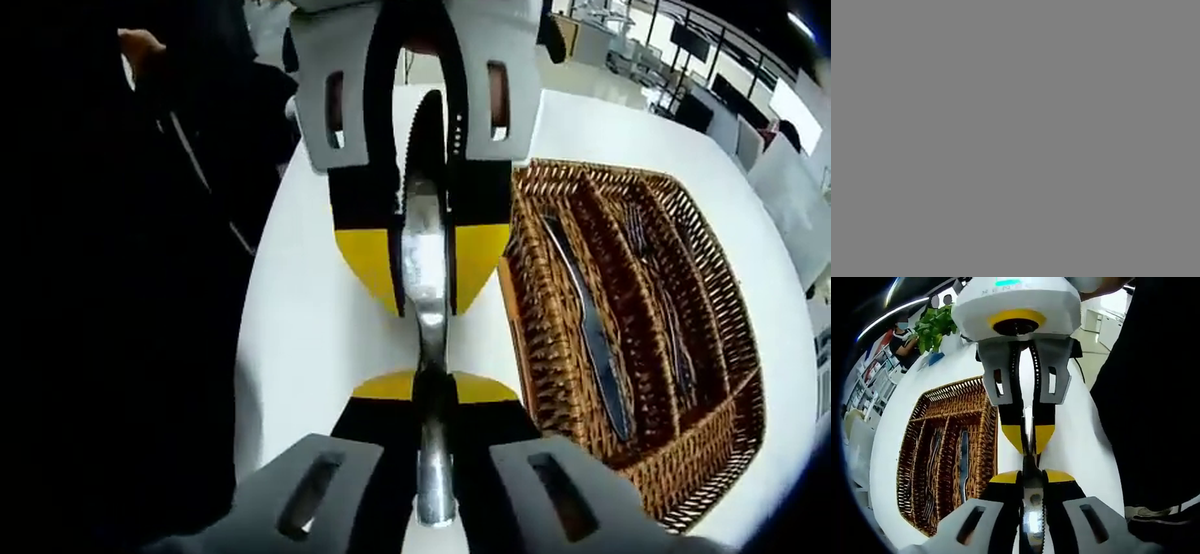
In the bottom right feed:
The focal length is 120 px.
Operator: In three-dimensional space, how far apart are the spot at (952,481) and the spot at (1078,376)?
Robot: roughly 38.9 cm
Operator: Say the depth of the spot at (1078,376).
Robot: roughly 30.2 cm
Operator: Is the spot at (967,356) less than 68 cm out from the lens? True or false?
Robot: true
